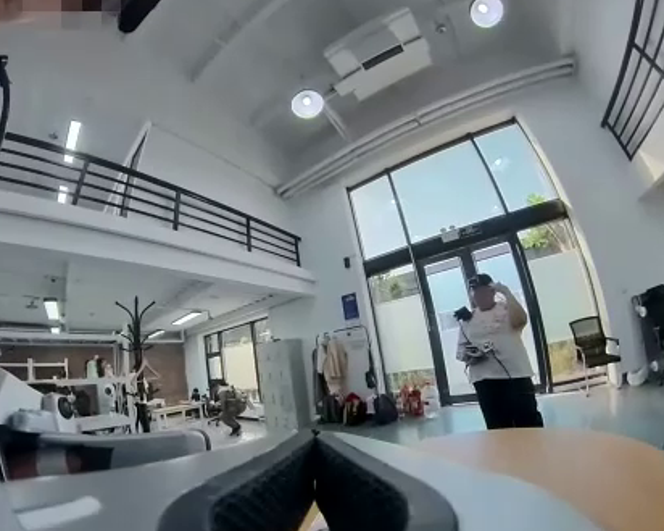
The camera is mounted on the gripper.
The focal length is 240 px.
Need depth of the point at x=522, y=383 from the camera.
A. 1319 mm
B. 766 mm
A
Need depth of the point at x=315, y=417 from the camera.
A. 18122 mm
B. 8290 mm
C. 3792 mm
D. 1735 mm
C
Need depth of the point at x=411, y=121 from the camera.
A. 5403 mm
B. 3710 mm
B
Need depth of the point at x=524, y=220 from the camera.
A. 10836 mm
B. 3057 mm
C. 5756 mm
B
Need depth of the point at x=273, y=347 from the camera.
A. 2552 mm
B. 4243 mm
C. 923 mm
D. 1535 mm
B
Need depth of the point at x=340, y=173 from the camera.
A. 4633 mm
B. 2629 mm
A
